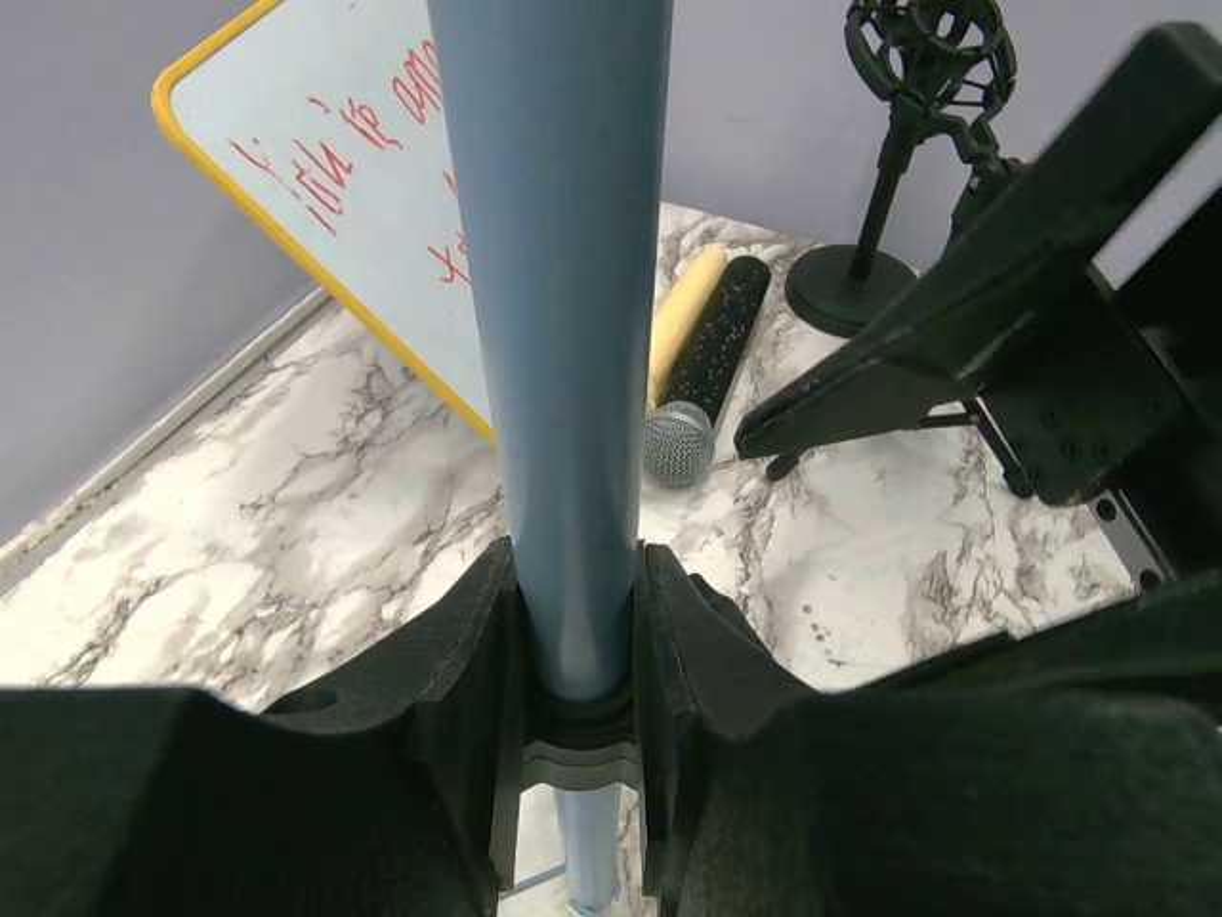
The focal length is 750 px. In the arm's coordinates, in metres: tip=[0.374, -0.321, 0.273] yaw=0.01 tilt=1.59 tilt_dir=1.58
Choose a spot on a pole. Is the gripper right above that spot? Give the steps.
Pole: at (554, 85)
Going straight down, the gripper lands at: (593, 876)
Error right in the image: about 0.001 m
Error up in the image: about -0.023 m (measured in the arm's xy plane; from this camera angle, the point appears above the landing spot)
Image right, in the arm's axes = (cos(yaw), sin(yaw)) = (cos(0.01), sin(0.01)) = (1.000, 0.010)
Image up, in the arm's axes = (-sin(yaw), cos(yaw)) = (-0.010, 1.000)
Move = error right * image right + error up * image up = 0.001 * (1.000, 0.010) + (-0.023) * (-0.010, 1.000) = (0.001, -0.023) m
New position = tip + move = (0.374, -0.321) + (0.001, -0.023) = (0.375, -0.344) m
Distance to move = sqrt(0.001^2 + (-0.023)^2) = 0.023 m
Lined up (within 0.02 m)? 0.023 >= 0.02, so no
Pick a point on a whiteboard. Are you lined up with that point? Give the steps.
Whiteboard: at (308, 106)
Going straight down, the gripper lands at: (593, 876)
Error right in the image: about -0.157 m
Error up in the image: about 0.321 m
Image right, in the arm's axes = (cos(yaw), sin(yaw)) = (cos(0.01), sin(0.01)) = (1.000, 0.010)
Image up, in the arm's axes = (-sin(yaw), cos(yaw)) = (-0.010, 1.000)
Move = error right * image right + error up * image up = -0.157 * (1.000, 0.010) + 0.321 * (-0.010, 1.000) = (-0.160, 0.319) m
New position = tip + move = (0.374, -0.321) + (-0.160, 0.319) = (0.214, -0.002) m
Distance to move = sqrt((-0.160)^2 + 0.319^2) = 0.357 m
Lined up (within 0.02 m)? 0.357 >= 0.02, so no
